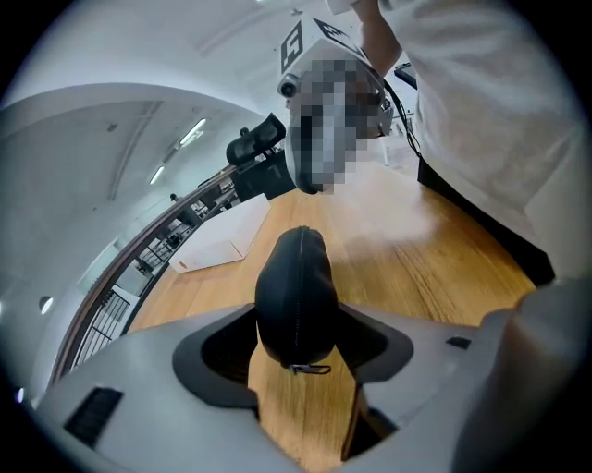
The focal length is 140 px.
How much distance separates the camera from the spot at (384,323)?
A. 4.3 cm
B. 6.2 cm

B.

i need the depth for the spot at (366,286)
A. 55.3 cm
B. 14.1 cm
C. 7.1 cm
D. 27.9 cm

B.

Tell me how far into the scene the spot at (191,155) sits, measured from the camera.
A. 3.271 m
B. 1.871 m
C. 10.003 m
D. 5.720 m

A.

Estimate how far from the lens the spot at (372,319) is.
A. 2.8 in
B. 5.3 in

A.

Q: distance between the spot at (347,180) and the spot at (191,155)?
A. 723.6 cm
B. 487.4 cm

B.

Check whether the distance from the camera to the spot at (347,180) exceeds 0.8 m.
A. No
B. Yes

A.

